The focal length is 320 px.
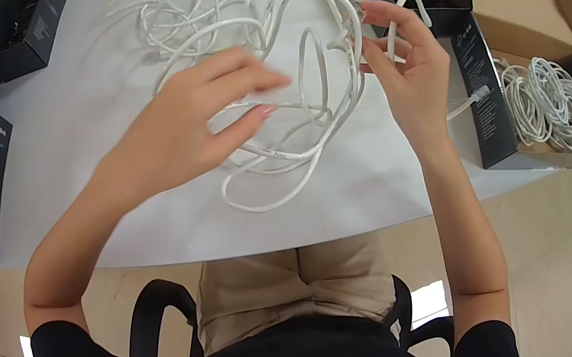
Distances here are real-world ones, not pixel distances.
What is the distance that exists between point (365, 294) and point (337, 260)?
0.265ft

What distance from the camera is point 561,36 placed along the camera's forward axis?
0.40 meters

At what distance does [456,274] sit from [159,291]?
0.45 metres

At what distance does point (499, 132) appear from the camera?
349 millimetres

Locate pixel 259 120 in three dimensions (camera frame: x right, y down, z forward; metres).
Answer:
(-0.019, -0.041, 0.222)

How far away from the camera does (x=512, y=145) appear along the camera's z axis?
0.32 meters

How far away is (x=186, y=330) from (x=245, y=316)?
0.682 ft

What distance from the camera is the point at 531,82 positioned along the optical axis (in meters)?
0.37

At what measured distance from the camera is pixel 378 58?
0.801ft

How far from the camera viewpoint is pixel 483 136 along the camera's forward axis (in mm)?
383

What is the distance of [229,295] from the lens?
500 millimetres

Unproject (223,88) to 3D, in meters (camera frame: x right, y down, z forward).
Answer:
(-0.039, -0.055, 0.187)

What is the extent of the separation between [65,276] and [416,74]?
0.36 metres

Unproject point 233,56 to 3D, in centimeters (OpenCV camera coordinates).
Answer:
(-3.6, -8.4, 20.4)

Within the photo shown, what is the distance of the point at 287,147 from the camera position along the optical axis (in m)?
0.37

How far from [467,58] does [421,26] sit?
0.869ft

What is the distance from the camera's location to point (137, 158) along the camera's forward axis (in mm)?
187
